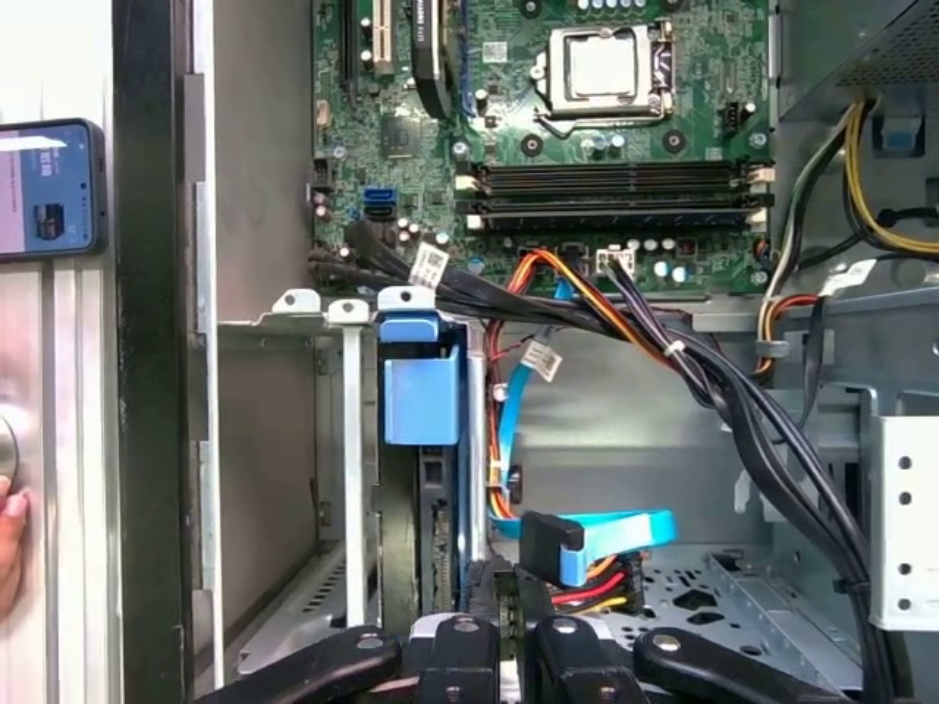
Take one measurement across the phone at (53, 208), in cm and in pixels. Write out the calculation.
Real span ≈ 8.0 cm
Edge pixels: (53, 121), (53, 257)
Span in the image = 257 − 121 = 136 px
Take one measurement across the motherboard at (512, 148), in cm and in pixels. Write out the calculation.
Real span ≈ 24.5 cm
Edge pixels: (314, 148), (771, 148)
Span in the image = 771 − 314 = 457 px
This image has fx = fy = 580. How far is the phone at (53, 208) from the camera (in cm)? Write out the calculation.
Distance from the camera = focal length × real span / span in the image = 580 × 8.0 / 136 = 34.1 cm
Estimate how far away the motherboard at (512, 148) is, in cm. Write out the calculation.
Distance from the camera = focal length × real span / span in the image = 580 × 24.5 / 457 = 31.1 cm
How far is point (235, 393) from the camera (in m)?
0.233
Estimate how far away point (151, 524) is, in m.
0.165
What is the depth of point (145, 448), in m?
0.165
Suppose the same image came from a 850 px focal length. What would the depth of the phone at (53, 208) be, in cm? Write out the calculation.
Distance from the camera = focal length × real span / span in the image = 850 × 8.0 / 136 = 50.0 cm
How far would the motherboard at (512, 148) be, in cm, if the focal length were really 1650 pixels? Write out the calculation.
Distance from the camera = focal length × real span / span in the image = 1650 × 24.5 / 457 = 88.5 cm
